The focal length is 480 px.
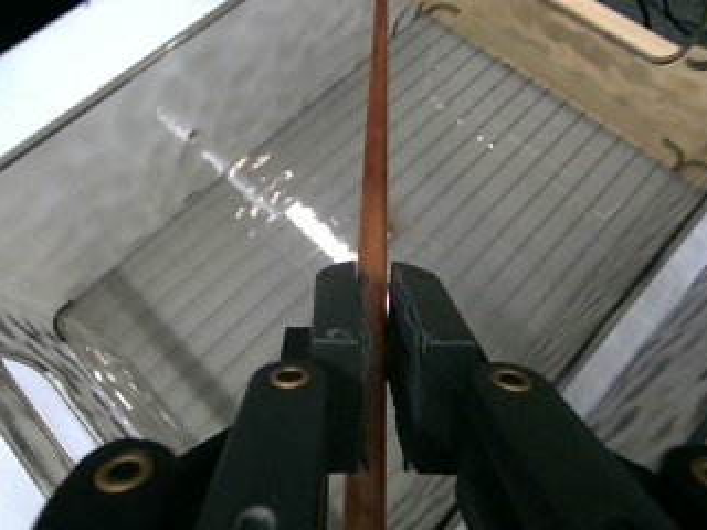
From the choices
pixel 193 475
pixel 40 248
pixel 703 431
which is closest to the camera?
pixel 193 475

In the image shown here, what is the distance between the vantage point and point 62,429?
176 millimetres

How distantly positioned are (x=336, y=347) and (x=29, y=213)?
5.33 inches

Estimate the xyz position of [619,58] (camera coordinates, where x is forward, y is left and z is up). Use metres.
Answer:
(0.218, -0.117, 0.091)

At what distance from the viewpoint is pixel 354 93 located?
23.6cm

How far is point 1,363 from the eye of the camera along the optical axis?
0.127 m

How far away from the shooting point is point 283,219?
0.210 m

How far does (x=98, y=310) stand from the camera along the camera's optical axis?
19.4cm

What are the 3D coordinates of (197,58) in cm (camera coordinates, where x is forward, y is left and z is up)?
(16.6, 5.5, 7.3)

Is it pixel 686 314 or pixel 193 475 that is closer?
pixel 193 475

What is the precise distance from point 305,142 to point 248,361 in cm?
10.5

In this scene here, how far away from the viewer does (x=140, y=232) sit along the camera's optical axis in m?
0.200

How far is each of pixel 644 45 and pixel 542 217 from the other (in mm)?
83

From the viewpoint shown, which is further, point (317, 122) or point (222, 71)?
point (317, 122)

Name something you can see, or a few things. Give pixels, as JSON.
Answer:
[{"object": "brown chopstick", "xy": [372, 166]}]

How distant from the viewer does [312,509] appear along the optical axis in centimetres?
4.7

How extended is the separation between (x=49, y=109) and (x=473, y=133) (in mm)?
212

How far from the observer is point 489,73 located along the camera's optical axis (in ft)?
0.794
